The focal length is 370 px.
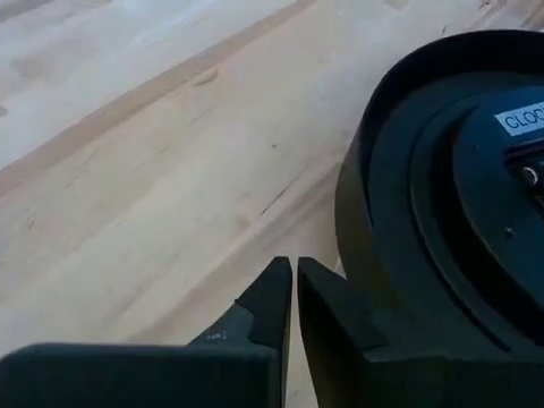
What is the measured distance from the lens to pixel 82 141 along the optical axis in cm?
18.3

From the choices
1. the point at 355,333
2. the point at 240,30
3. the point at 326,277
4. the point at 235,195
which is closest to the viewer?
the point at 355,333

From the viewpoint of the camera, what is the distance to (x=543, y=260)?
145 mm

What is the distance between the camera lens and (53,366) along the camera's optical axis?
33mm

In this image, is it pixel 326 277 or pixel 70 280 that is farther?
pixel 70 280

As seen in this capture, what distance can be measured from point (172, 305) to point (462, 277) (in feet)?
0.39

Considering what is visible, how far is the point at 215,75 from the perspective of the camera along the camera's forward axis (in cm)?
21.8

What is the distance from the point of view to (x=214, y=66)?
22.1cm

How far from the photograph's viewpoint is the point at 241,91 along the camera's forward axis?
0.706 ft

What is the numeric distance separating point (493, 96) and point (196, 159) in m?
0.15

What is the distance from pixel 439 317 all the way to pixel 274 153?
108 millimetres

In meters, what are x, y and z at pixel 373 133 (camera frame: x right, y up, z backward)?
(0.049, 0.034, -0.181)

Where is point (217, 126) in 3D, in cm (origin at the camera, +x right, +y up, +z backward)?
(-3.0, 4.3, -20.0)

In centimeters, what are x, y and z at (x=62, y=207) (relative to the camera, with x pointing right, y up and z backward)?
(-9.8, -0.2, -16.4)

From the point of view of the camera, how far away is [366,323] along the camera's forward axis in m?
0.06

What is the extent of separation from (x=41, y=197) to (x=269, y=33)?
17.0cm

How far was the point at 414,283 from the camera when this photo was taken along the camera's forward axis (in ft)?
0.48

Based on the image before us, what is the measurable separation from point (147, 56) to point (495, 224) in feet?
0.66

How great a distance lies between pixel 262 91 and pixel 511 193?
13.6cm

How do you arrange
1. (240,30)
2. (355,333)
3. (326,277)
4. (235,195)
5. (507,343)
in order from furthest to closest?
(240,30) → (235,195) → (507,343) → (326,277) → (355,333)

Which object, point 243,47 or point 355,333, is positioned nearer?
point 355,333

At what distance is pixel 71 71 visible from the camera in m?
0.20

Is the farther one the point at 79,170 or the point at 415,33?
the point at 415,33
